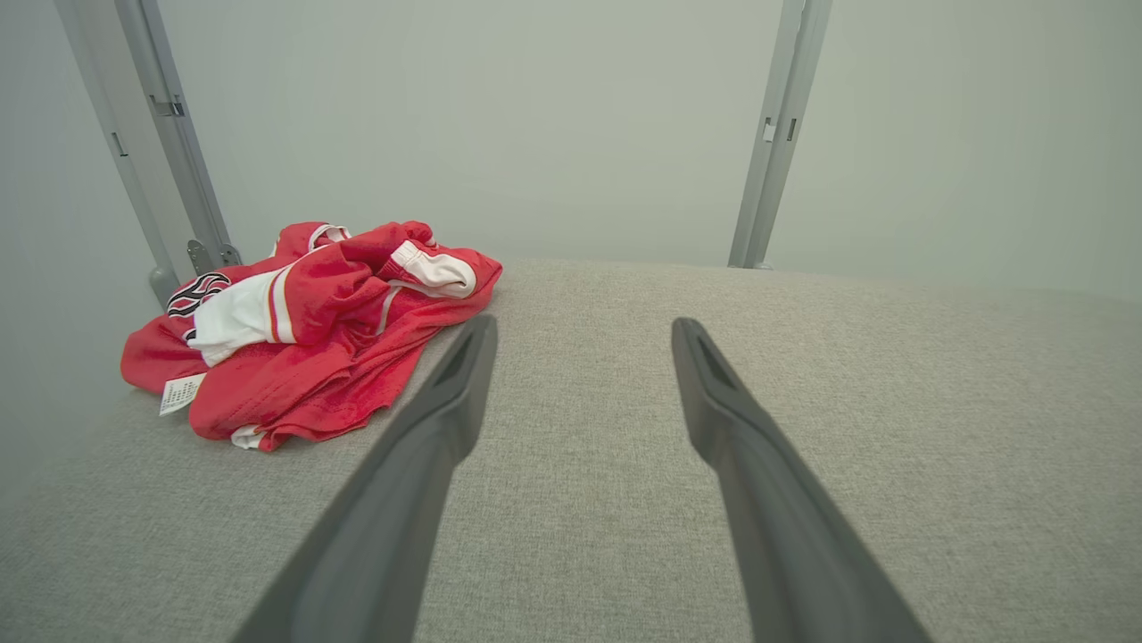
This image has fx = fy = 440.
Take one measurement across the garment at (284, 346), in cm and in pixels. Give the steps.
Physical size: about 20.8 cm
Opposite edges: (196, 433), (411, 221)
Size in pixels = sqrt((411 - 196)^2 + (433 - 221)^2) = 302 px
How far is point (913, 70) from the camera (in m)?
0.67
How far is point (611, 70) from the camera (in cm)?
67.9
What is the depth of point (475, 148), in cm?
74.1
